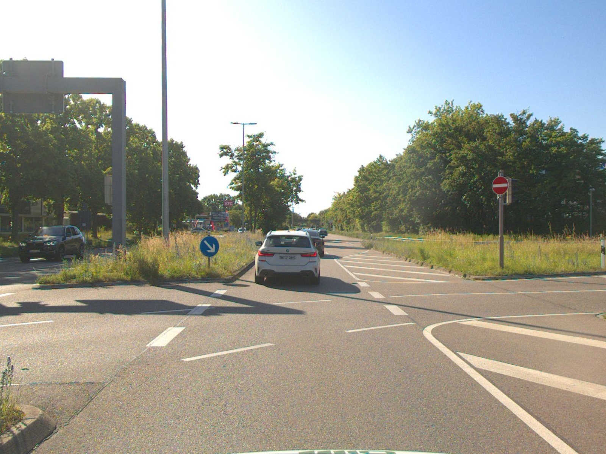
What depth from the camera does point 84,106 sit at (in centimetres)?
5916

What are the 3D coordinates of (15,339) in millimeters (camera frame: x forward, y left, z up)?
(8391, 3907, -1463)

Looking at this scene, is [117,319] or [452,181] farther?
[452,181]

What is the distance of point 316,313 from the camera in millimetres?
10962

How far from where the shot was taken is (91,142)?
6238 cm

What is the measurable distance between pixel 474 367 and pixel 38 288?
12369mm

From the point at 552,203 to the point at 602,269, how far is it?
39580 millimetres

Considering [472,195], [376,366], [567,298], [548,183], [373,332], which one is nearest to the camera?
[376,366]

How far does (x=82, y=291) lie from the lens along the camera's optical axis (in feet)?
48.5

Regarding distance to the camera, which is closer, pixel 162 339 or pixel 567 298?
pixel 162 339

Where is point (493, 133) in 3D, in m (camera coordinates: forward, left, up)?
(61.83, -19.43, 9.07)

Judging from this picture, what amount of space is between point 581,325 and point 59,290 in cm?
1172

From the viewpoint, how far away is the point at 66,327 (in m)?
9.38

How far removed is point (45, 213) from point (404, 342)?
7653cm

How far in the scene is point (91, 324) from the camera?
9.67 metres

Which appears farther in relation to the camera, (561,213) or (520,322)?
(561,213)

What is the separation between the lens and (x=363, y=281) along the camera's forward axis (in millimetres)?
18048

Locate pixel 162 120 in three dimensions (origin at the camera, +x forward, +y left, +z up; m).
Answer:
(22.65, 5.17, 3.76)

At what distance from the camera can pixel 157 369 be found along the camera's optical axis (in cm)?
664

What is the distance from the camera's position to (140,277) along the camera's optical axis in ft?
54.9

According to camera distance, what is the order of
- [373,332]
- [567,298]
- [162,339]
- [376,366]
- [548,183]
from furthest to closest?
[548,183]
[567,298]
[373,332]
[162,339]
[376,366]

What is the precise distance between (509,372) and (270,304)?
258 inches

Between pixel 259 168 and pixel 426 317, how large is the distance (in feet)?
169
